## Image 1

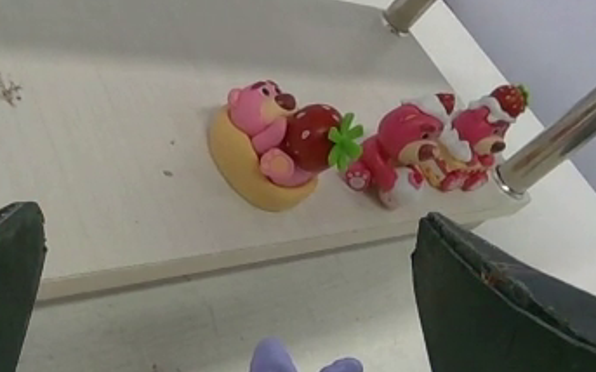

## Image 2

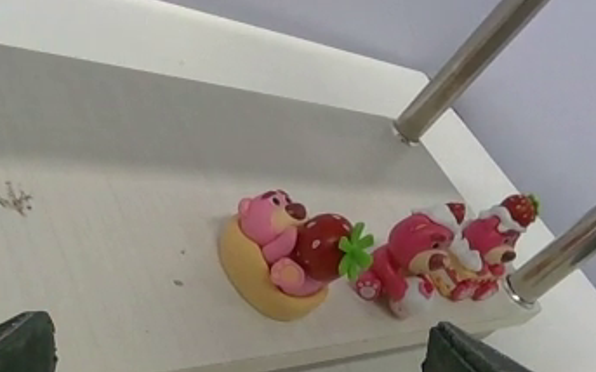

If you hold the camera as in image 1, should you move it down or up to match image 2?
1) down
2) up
2
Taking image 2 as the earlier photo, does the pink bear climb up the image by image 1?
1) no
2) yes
2
